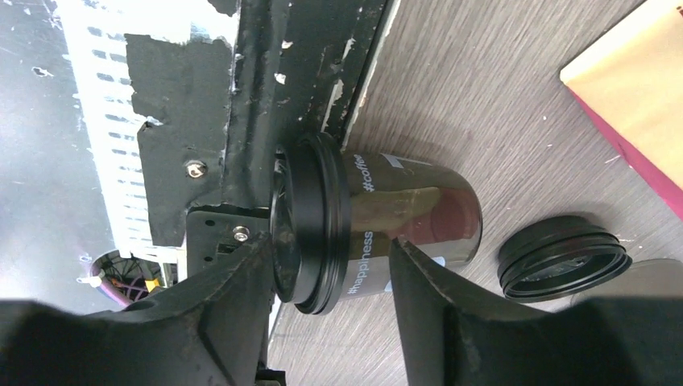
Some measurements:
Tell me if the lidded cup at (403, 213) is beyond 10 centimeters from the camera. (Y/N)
Y

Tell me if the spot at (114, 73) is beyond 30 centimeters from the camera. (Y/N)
N

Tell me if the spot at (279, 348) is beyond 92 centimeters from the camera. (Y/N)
N

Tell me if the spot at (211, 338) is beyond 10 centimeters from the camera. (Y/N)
N

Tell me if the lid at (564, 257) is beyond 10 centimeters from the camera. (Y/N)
Y

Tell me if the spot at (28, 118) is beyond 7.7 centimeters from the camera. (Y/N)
Y

